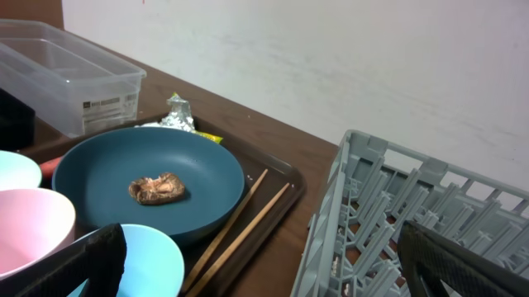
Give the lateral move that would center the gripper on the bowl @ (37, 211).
Roughly 6.6 in to the left.
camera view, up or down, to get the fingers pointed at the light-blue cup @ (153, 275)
Head down to aim at the light-blue cup @ (153, 275).
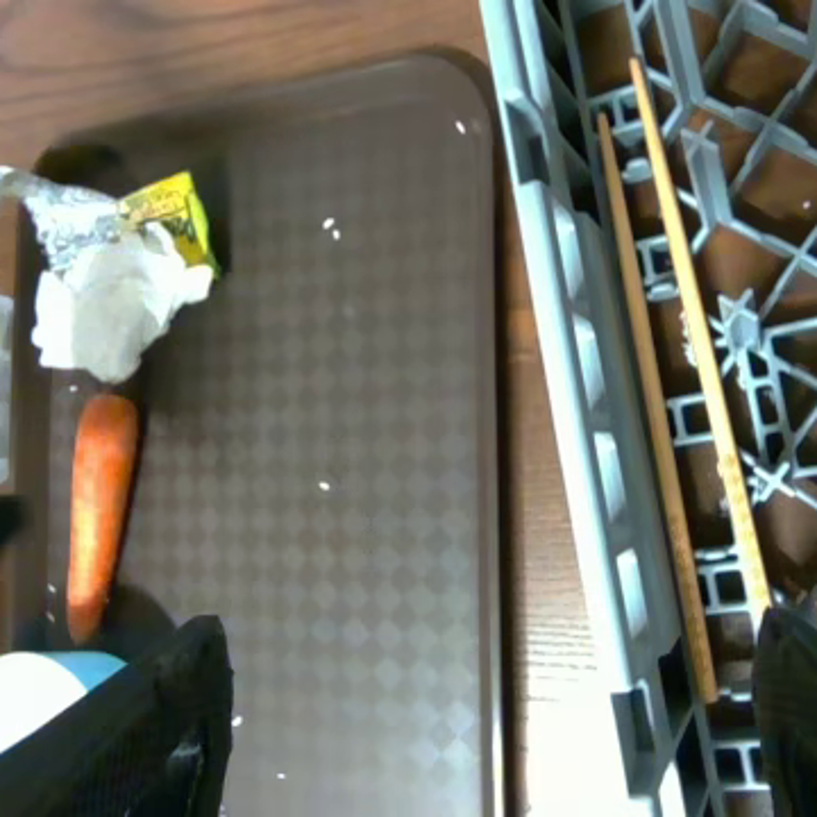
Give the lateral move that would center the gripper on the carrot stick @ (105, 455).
Roughly 8.2 in to the left.
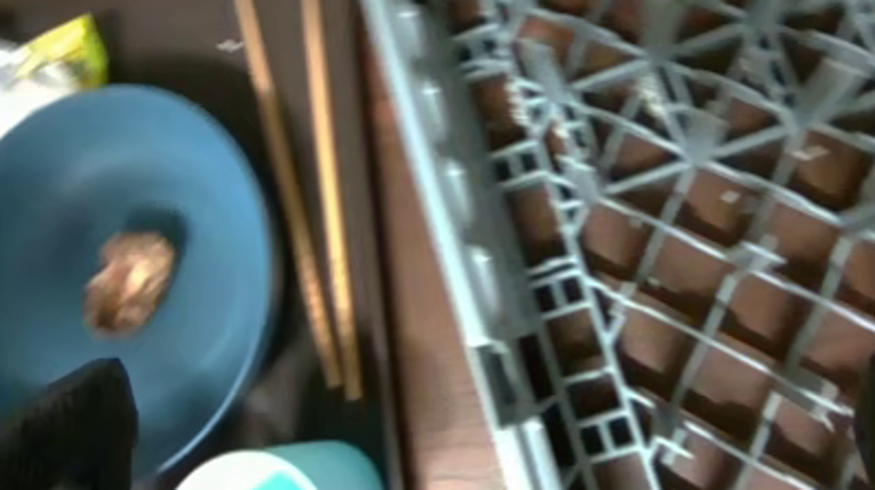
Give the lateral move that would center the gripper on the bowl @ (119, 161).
Roughly 8.5 in to the left.
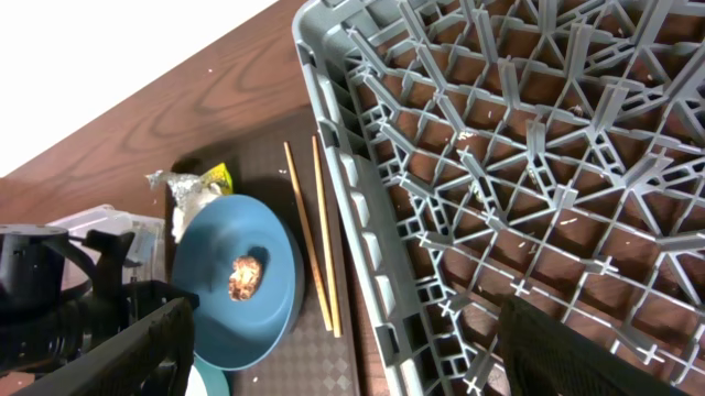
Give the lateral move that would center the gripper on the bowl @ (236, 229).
Roughly 6.0 in to the left.
